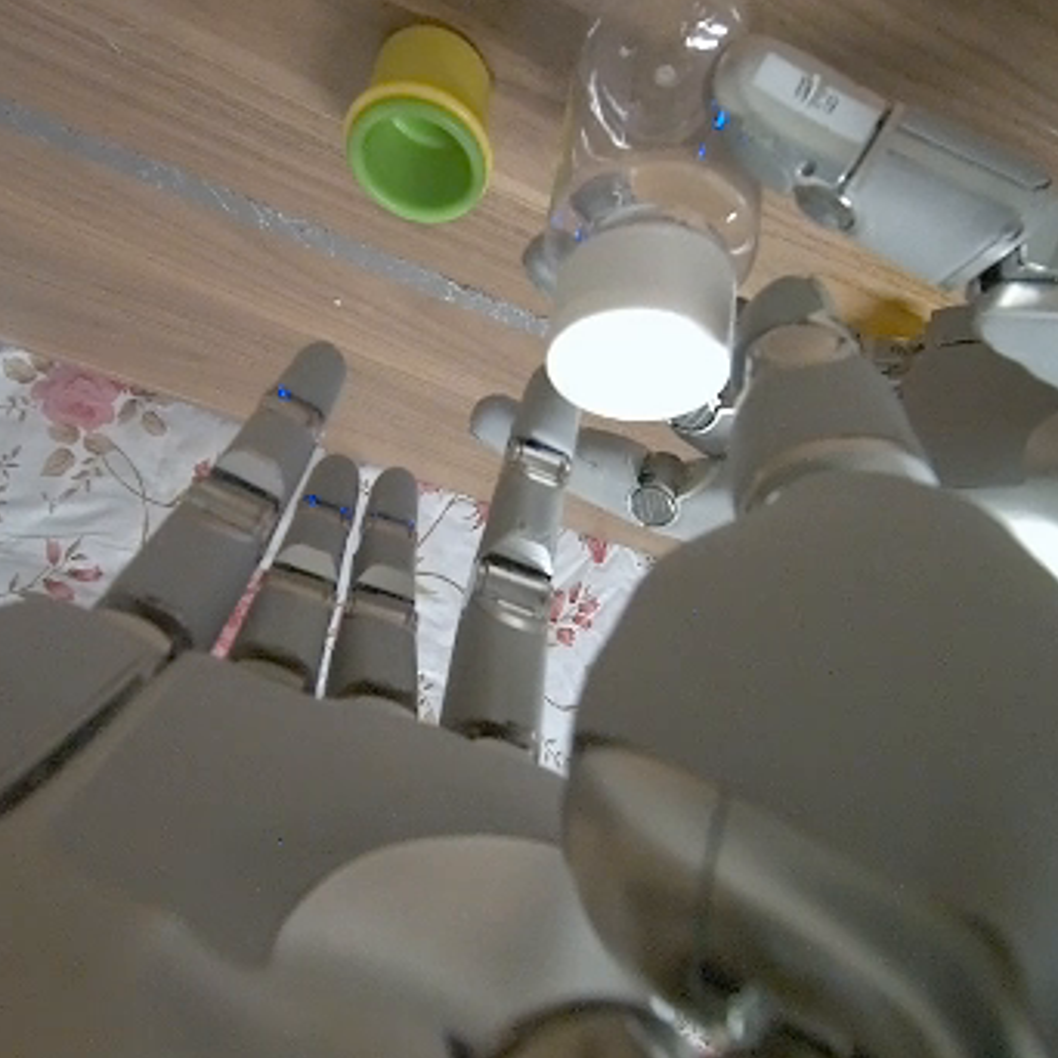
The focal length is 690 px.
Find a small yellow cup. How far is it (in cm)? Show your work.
Position in the image: (416, 122)
Edges: (348, 123), (484, 123)
Size in pixels = 484 - 348 = 136 px
Actual size ≈ 4.6 cm
Depth = focal length * actual size / size in pixels = 690 * 4.6 / 136 = 23.3 cm
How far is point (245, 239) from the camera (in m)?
0.358
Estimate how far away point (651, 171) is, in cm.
15.3
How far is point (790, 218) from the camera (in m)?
0.286
